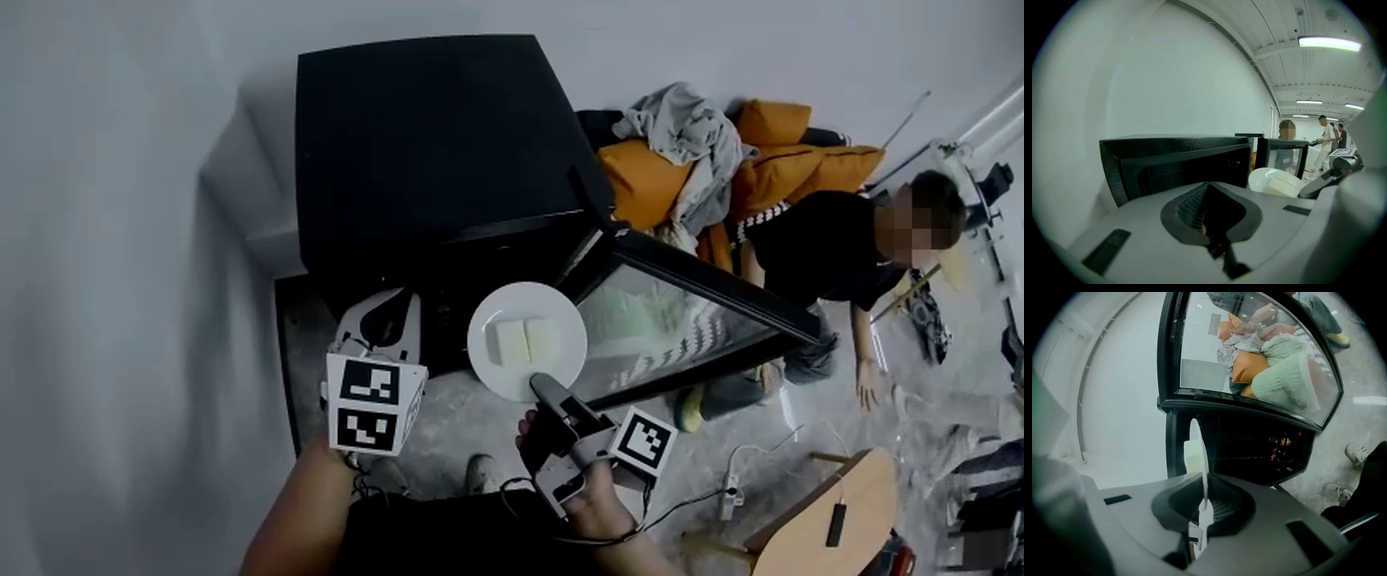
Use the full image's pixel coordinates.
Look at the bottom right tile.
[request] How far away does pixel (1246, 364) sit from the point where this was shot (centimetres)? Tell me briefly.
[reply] Roughly 43.3 centimetres from the viewpoint.
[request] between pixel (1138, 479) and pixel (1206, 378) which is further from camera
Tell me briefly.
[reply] Pixel (1138, 479) is more distant.
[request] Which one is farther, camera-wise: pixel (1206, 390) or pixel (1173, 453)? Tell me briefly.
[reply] Pixel (1173, 453) lies farther out.
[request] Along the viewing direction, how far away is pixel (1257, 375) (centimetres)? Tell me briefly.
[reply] Estimated at 44.1 centimetres.
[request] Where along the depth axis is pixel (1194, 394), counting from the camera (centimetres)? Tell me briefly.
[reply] 17.8 centimetres.
